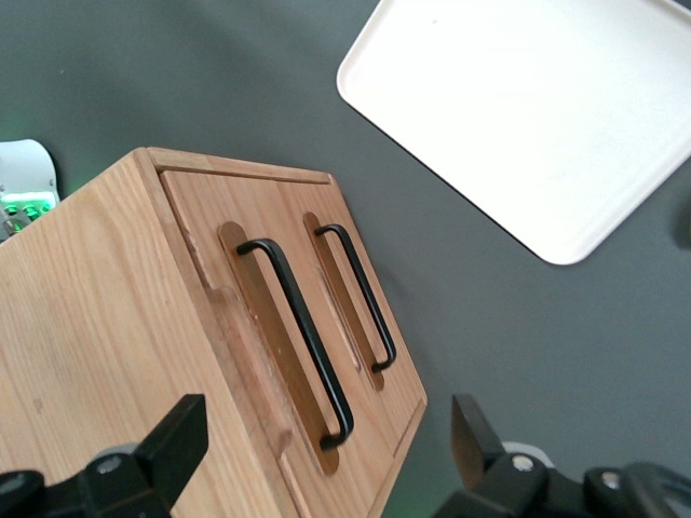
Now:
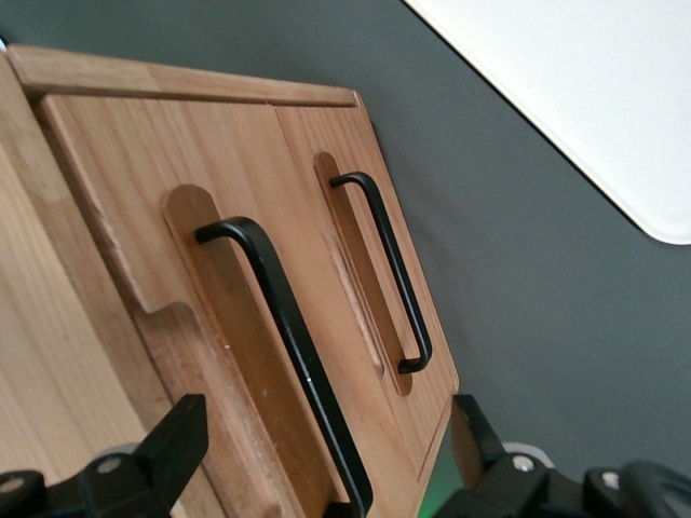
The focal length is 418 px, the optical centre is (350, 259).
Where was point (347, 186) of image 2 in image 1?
[326, 235]
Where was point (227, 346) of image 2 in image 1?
[256, 317]
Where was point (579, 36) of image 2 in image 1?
[476, 131]
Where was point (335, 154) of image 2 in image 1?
[317, 214]
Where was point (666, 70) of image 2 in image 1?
[533, 151]
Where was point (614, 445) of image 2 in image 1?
[555, 436]
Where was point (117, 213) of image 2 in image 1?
[197, 232]
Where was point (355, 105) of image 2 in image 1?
[330, 183]
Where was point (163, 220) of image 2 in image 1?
[218, 240]
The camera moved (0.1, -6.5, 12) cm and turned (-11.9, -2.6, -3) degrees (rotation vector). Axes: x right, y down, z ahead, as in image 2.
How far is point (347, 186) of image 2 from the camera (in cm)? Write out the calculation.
Match in image 1: (326, 235)
Lens distortion: small
With the camera's turn undone = (326, 235) rotated by (11.9, 2.6, 3) degrees = (348, 145)
Parallax in y = 145 - 186 = -41 px
Pixels from centre = 145 - 259 = -114 px
Depth = (focal length · move down - pixels from centre · move ahead) / parallax = (418 · (-6.5) - (-114) · 12) / (-41) = (-2717 - (-1368)) / (-41) = -1349 / (-41) = 32.9 cm
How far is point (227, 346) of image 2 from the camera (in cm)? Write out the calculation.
Match in image 1: (256, 317)
Lens distortion: small
With the camera's turn undone = (256, 317) rotated by (11.9, 2.6, 3) degrees = (276, 225)
Parallax in y = 225 - 346 = -121 px
Pixels from centre = 225 - 259 = -34 px
Depth = (focal length · move down - pixels from centre · move ahead) / parallax = (418 · (-6.5) - (-34) · 12) / (-121) = (-2717 - (-408)) / (-121) = -2309 / (-121) = 19.1 cm
